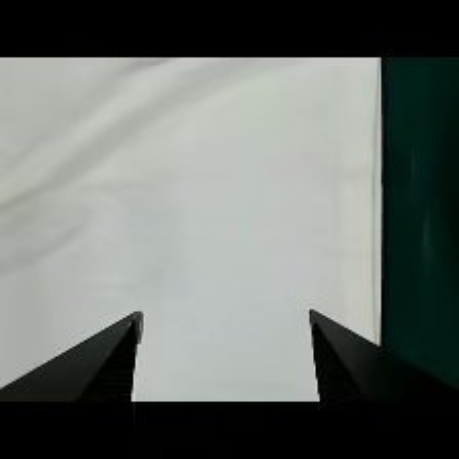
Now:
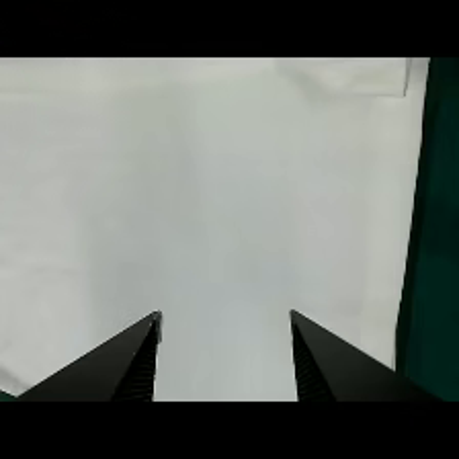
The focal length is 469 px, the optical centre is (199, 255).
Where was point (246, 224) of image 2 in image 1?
[180, 281]
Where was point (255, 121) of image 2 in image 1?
[188, 204]
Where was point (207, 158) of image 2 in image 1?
[149, 229]
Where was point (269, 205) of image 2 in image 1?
[198, 268]
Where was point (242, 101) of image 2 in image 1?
[178, 188]
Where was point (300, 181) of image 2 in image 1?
[222, 250]
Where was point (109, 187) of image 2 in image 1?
[60, 247]
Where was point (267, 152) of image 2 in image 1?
[197, 228]
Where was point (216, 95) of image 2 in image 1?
[157, 181]
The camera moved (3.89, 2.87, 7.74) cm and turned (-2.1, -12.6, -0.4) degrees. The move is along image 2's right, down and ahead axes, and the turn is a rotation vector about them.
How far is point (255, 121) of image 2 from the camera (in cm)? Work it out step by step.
In image 1: (188, 204)
Lens distortion: small
Without the rotation = (188, 204) rotated by (2.1, 12.6, 0.4) degrees = (293, 186)
Disparity in y = 186 - 121 = 65 px
Pixels from centre = 186 - 255 = -69 px
Depth = (focal length · move down - pixels from centre · move ahead) / disparity = (469 · 2.87 - (-69) · 7.74) / 65 = (1346.03 - (-534.06)) / 65 = 1880.09 / 65 = 28.9 cm
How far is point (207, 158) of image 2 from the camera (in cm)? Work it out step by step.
In image 1: (149, 229)
Lens distortion: small
Without the rotation = (149, 229) rotated by (2.1, 12.6, 0.4) degrees = (253, 212)
Disparity in y = 212 - 158 = 54 px
Pixels from centre = 212 - 255 = -43 px
Depth = (focal length · move down - pixels from centre · move ahead) / disparity = (469 · 2.87 - (-43) · 7.74) / 54 = (1346.03 - (-332.82)) / 54 = 1678.85 / 54 = 31.1 cm
